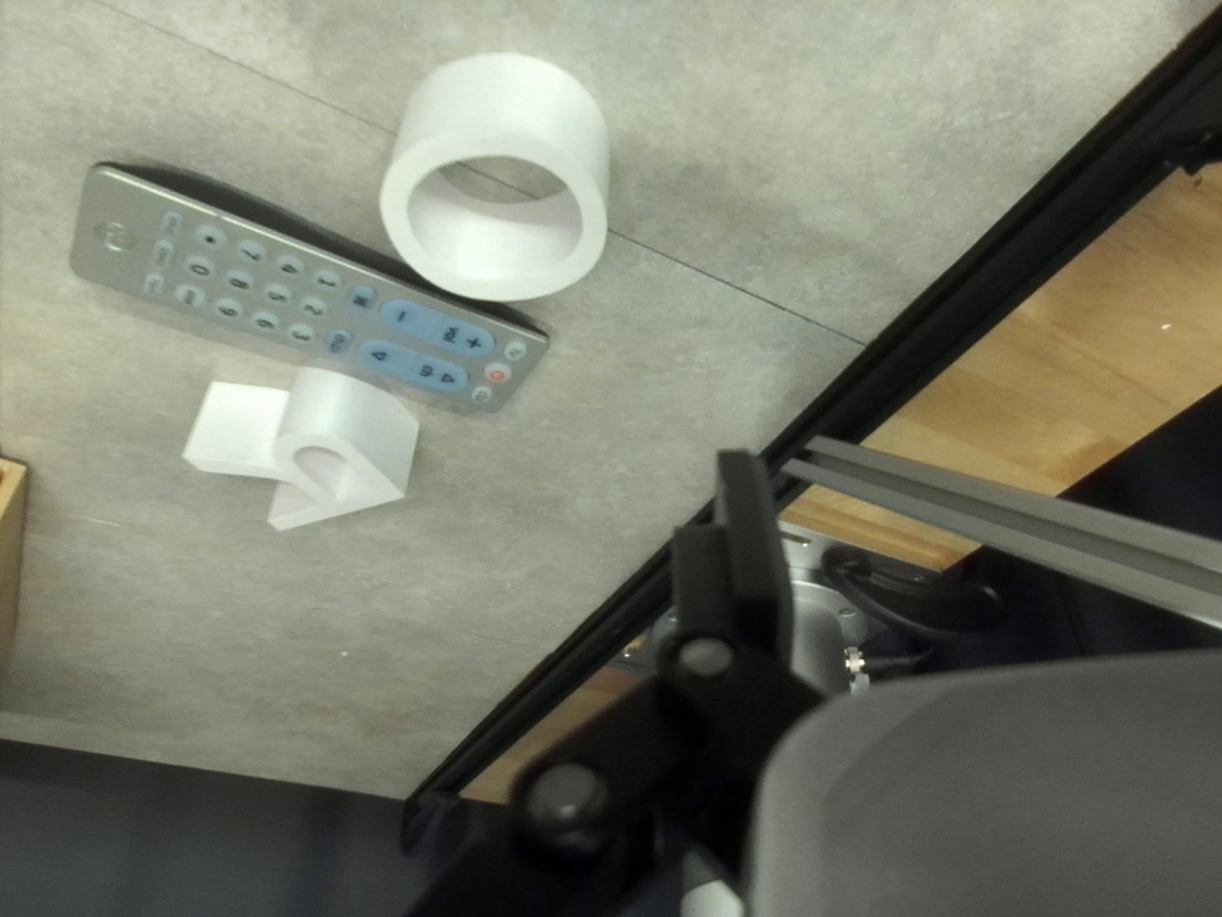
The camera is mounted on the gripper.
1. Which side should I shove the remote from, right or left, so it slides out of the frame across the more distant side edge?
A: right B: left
B
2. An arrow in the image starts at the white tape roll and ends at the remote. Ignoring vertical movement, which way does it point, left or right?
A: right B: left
B
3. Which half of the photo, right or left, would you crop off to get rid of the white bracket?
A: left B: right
A
